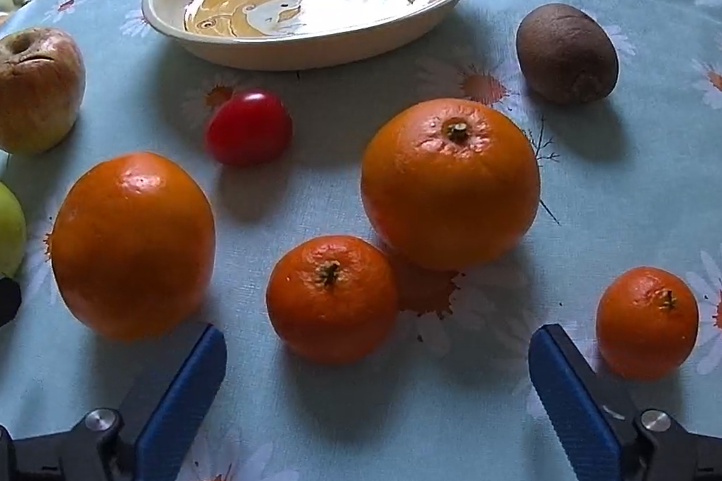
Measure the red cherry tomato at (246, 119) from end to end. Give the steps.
Actual span ≈ 2.9 cm
Edges: (242, 92), (253, 165)
Span in pixels = sqrt((253 - 242)^2 + (165 - 92)^2) = 74 px
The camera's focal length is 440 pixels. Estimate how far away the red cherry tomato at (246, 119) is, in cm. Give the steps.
Depth = focal length * actual span / span in pixels = 440 * 2.9 / 74 = 17.2 cm
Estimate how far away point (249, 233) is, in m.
0.159
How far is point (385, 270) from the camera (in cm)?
12.3
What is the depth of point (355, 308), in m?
0.115
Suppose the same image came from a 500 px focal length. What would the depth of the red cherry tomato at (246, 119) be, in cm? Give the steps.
Depth = focal length * actual span / span in pixels = 500 * 2.9 / 74 = 19.6 cm
